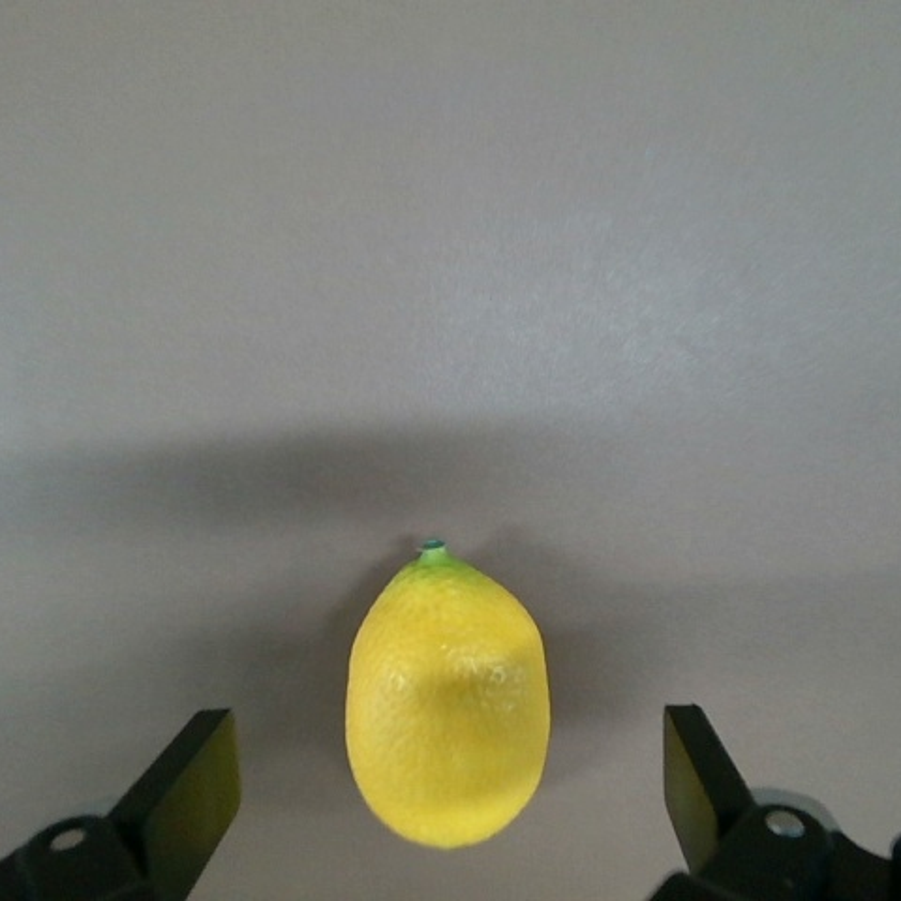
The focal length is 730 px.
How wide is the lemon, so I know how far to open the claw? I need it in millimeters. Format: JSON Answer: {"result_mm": 60}
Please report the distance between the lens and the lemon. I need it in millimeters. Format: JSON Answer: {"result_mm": 197}
